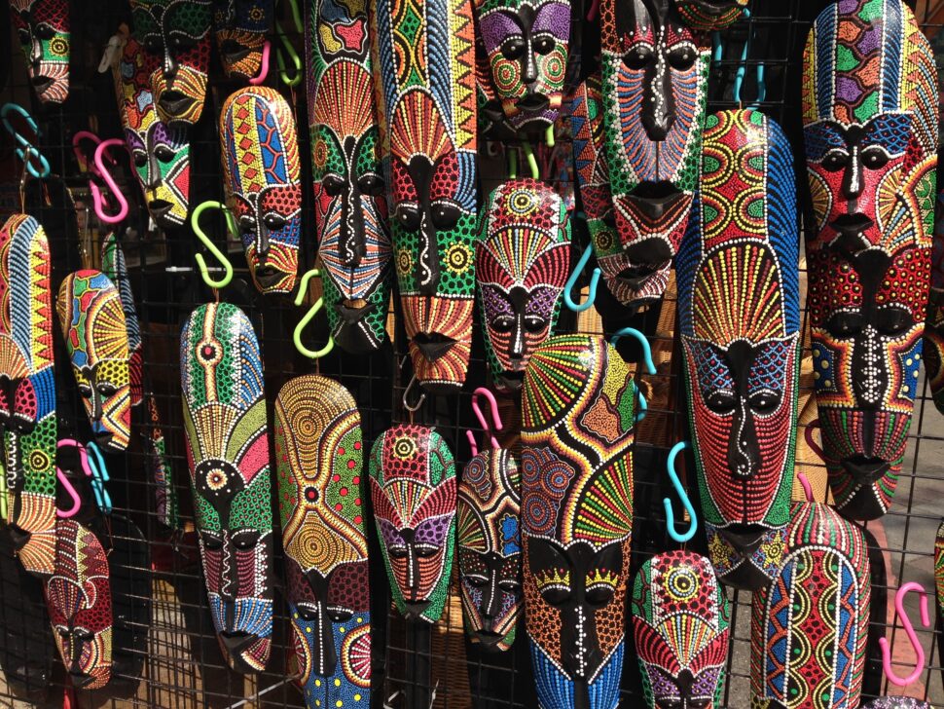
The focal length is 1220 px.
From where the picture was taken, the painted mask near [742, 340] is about 125.8 centimeters away.
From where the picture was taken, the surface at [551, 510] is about 131.8 centimeters away.
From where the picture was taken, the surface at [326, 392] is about 143.1 centimeters away.
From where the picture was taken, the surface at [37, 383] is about 150.6 centimeters away.
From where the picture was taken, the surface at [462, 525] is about 140.7 centimeters away.
